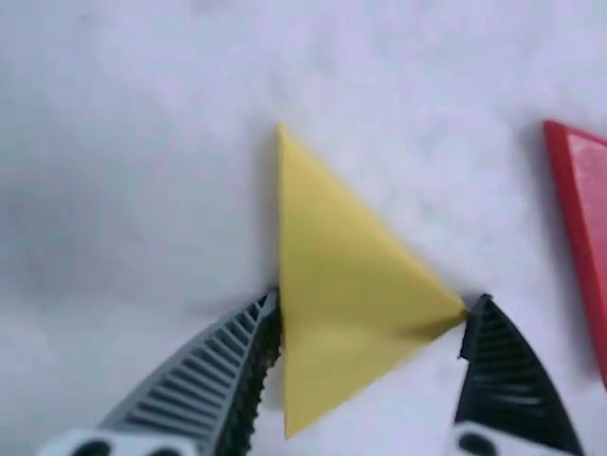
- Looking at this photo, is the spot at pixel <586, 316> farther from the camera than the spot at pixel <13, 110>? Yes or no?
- Yes
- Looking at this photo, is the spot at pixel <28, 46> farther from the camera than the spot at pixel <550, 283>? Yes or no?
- No
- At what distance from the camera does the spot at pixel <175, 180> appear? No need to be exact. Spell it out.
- Ten centimetres
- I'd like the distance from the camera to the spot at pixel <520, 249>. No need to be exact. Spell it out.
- Eleven centimetres
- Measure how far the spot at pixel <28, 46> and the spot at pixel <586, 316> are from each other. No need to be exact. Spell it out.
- Fifteen centimetres
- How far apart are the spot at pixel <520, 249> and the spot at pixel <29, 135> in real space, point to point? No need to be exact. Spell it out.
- Twelve centimetres
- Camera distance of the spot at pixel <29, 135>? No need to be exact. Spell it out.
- Nine centimetres
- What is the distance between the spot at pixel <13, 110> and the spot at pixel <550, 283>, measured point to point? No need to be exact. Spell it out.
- Thirteen centimetres
